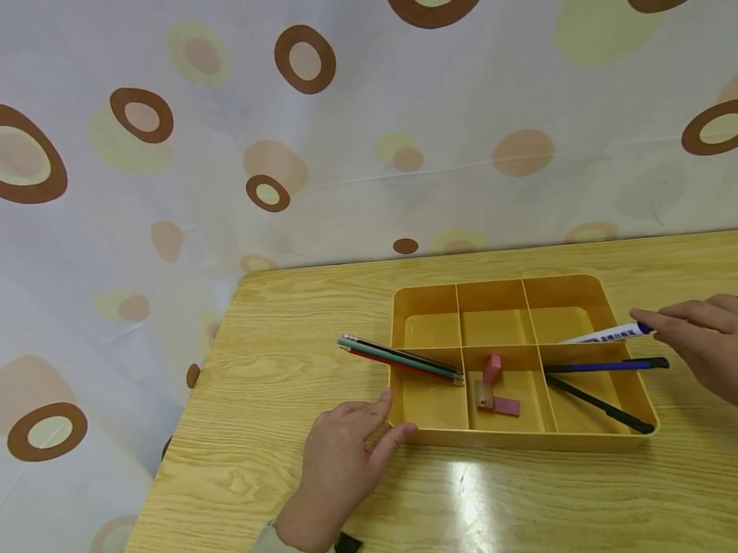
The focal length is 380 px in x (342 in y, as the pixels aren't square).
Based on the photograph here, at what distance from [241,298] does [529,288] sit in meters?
0.513

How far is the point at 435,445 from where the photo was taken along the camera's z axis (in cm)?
46.8

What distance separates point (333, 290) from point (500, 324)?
11.26 inches

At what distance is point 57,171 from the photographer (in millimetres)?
386

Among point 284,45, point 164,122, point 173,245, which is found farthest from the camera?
point 173,245

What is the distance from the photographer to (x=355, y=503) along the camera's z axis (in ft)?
1.159

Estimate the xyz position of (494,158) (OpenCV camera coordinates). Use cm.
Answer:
(16.8, -17.6, 52.2)

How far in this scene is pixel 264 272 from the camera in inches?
30.25

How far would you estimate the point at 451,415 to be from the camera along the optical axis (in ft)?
1.583

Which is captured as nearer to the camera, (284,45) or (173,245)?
(284,45)

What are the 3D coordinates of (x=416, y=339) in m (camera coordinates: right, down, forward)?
(0.070, 0.105, 0.573)

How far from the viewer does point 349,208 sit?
0.621m

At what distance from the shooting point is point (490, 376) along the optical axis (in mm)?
467

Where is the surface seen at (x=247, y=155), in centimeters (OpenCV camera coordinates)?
(-17.6, -19.5, 54.7)

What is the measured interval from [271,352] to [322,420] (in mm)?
237

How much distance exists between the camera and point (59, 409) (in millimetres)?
428

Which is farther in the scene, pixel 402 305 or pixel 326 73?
pixel 402 305

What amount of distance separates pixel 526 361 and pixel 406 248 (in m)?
0.287

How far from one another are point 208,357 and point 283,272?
0.732 ft

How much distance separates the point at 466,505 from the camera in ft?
1.362

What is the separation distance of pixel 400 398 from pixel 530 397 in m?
0.161

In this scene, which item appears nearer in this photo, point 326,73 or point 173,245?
point 326,73

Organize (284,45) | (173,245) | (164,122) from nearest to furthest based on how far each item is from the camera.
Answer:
(284,45) < (164,122) < (173,245)
